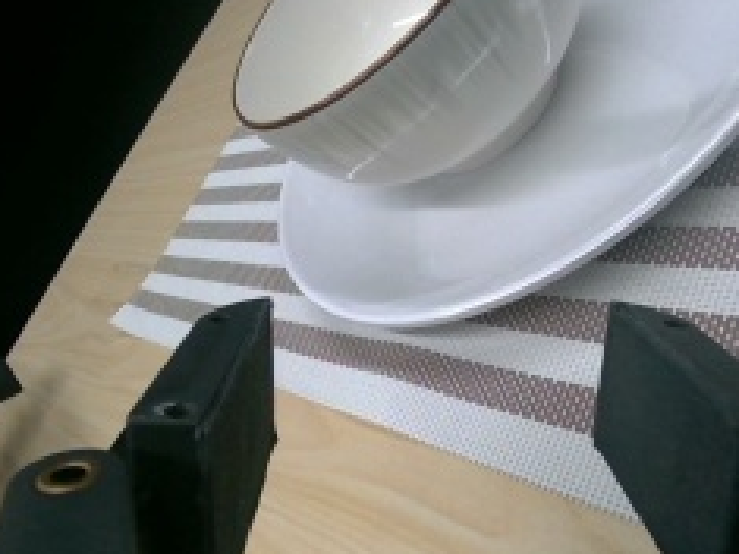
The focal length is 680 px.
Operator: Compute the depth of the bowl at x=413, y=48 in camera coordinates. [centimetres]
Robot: 15.9 centimetres.
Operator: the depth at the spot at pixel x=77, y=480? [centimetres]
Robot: 6.7 centimetres.
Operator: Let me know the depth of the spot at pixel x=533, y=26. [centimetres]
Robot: 17.3 centimetres.
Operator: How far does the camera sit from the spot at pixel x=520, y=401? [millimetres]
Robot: 173 millimetres.
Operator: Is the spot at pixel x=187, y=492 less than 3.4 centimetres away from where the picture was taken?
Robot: No.
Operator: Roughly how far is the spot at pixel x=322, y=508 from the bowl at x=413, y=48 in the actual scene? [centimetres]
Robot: 13.1 centimetres.
